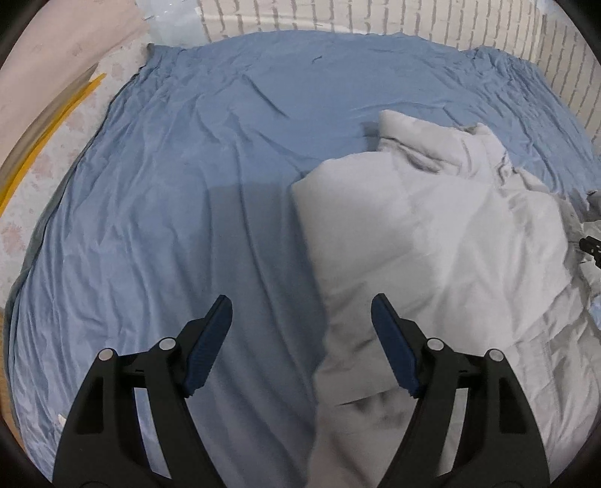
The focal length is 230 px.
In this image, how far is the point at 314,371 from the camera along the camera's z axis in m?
0.173

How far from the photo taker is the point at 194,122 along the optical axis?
36.3 cm

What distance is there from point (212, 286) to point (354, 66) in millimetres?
585

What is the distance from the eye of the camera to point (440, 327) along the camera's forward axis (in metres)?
0.147

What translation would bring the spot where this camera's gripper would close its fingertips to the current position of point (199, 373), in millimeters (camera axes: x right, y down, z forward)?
(-35, 11, -65)

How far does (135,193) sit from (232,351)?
280 millimetres

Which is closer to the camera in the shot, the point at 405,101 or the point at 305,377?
the point at 305,377

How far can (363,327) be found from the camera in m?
0.153

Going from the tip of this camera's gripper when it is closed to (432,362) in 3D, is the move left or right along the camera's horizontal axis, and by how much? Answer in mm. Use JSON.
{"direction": "right", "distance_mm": 44}

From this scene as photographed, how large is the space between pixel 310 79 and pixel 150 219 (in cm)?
42.4

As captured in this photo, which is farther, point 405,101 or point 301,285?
point 405,101

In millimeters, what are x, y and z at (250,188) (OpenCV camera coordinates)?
(-61, -66, 270)

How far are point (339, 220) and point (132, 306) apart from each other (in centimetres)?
24.1

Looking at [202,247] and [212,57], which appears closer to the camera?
[202,247]

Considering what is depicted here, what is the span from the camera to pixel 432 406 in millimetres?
42

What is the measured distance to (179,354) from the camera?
65 mm

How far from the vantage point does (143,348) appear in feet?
0.596

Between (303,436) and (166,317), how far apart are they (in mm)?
175

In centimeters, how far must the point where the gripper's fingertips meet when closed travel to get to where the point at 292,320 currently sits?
7.5

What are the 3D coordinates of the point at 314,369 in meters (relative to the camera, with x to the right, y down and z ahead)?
(0.012, 0.107, 0.174)

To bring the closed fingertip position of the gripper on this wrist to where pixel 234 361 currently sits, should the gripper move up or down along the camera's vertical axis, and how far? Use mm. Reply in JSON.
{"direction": "down", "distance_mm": 73}

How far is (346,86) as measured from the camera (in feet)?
1.274

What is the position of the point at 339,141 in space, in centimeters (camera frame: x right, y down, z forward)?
(5.5, -14.5, 30.5)

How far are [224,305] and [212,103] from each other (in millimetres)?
460

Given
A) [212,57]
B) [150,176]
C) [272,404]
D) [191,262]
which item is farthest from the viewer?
[212,57]

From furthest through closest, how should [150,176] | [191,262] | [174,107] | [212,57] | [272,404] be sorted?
[212,57]
[174,107]
[150,176]
[191,262]
[272,404]

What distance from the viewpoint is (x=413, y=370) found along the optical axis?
0.199 feet
